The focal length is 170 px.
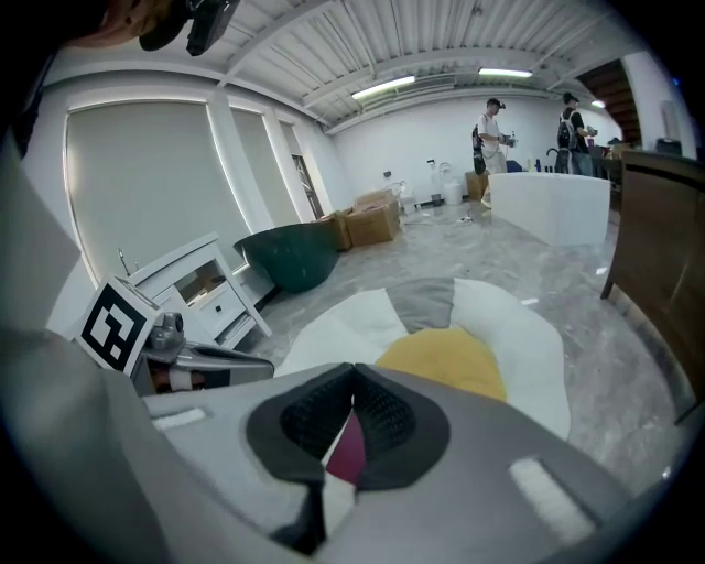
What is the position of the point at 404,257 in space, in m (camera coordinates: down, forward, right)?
(-0.224, 1.444, 0.451)

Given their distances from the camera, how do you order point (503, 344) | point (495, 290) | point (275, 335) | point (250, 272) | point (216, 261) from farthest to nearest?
point (250, 272) > point (275, 335) > point (216, 261) > point (495, 290) > point (503, 344)

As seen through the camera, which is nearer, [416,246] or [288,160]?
[416,246]

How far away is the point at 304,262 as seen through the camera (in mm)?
1339

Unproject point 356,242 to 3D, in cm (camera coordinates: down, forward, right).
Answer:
(-52.1, 215.5, 1.8)

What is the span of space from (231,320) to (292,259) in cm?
64.5

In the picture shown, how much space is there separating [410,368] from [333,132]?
14.480ft

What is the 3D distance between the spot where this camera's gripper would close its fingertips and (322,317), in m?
0.58

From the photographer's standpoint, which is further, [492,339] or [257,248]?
[257,248]

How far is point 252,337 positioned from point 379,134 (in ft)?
14.16

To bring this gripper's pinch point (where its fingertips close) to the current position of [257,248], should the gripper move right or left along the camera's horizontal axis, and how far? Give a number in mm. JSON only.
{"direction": "left", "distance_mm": 705}

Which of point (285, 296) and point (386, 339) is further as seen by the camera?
point (285, 296)

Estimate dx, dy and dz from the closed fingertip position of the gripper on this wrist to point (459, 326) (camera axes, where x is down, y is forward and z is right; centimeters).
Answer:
(8.0, 32.6, 31.9)

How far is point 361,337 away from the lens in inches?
21.12

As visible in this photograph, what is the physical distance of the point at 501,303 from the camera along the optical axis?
0.38 metres

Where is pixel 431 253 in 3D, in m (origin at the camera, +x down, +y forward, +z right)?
(-0.243, 1.337, 0.659)

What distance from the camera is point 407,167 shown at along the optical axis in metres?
3.16

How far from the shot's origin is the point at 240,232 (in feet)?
4.84

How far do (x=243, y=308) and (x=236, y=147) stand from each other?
1.68 meters

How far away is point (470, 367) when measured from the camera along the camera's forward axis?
0.994ft

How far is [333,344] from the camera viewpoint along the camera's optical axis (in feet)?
1.77

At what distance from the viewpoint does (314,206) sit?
2828 millimetres

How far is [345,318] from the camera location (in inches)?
24.98

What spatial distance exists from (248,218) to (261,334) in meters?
1.22

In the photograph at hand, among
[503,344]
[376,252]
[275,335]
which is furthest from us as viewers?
[376,252]

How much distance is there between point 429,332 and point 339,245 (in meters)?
1.82

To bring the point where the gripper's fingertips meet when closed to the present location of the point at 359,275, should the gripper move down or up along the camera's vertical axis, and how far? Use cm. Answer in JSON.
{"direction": "up", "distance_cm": 10.5}
